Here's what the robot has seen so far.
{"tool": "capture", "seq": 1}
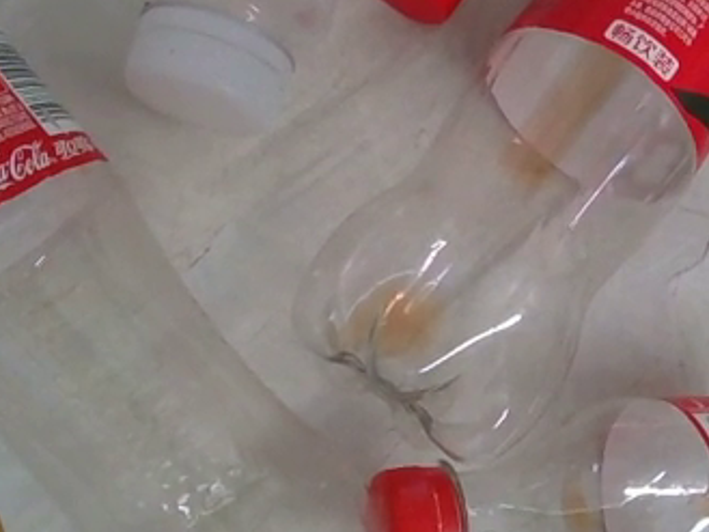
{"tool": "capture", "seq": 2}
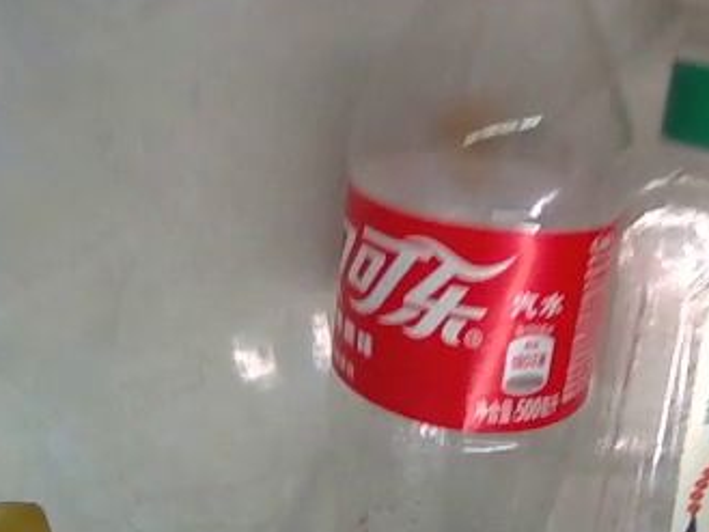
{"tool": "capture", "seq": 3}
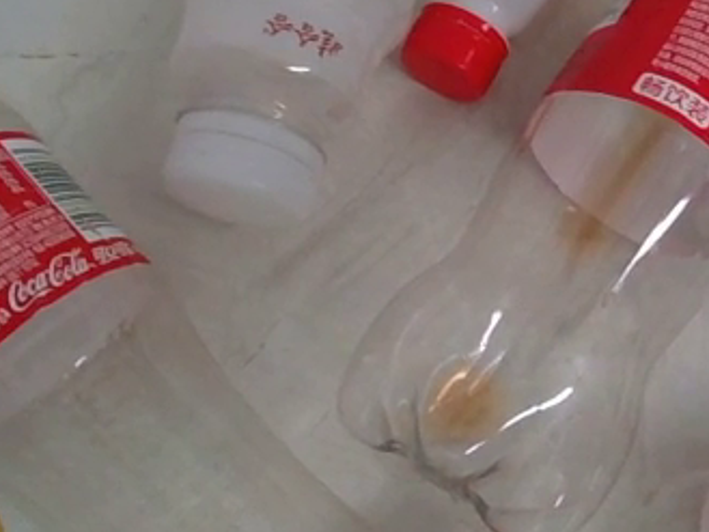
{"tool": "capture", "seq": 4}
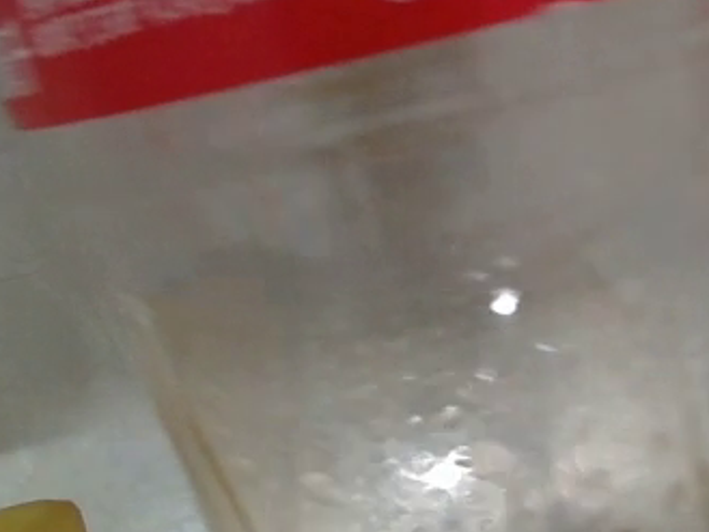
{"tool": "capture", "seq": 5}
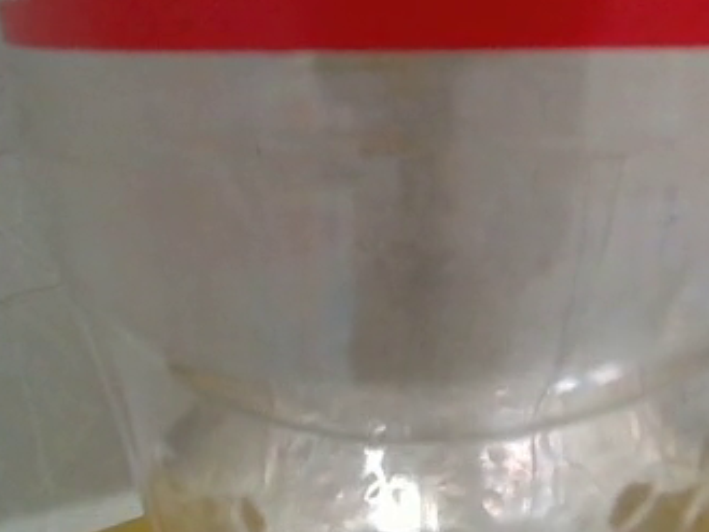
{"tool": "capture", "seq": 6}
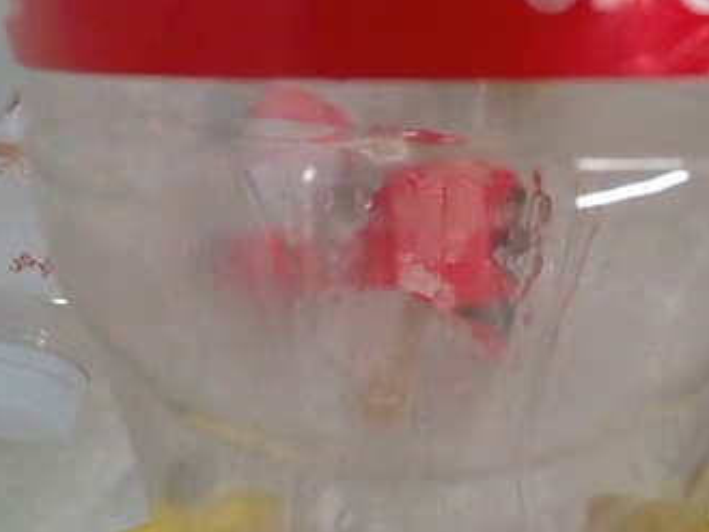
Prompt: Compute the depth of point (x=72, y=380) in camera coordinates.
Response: around 10.1 inches

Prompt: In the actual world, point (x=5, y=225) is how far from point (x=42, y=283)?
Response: around 0.9 inches

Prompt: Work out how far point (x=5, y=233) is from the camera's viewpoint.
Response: around 10.3 inches

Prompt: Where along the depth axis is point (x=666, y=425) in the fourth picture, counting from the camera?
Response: around 5.0 inches

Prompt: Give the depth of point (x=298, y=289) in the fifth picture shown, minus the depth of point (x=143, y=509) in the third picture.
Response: -6.7 inches

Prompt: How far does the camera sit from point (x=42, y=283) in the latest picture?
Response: around 10.0 inches

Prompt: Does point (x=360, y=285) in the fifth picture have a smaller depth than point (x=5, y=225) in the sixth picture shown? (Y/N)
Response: Y

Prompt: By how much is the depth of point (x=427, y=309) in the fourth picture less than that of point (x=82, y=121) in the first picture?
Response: 5.1 inches

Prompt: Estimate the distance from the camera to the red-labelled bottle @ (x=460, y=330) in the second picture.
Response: around 6.7 inches

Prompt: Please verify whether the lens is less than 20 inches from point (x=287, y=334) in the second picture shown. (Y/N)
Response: Y

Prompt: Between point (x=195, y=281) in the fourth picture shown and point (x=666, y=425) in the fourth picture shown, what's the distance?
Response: around 2.9 inches

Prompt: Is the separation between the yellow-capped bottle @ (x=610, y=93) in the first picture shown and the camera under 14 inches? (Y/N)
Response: Y

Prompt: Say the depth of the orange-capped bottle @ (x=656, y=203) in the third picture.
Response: around 8.3 inches

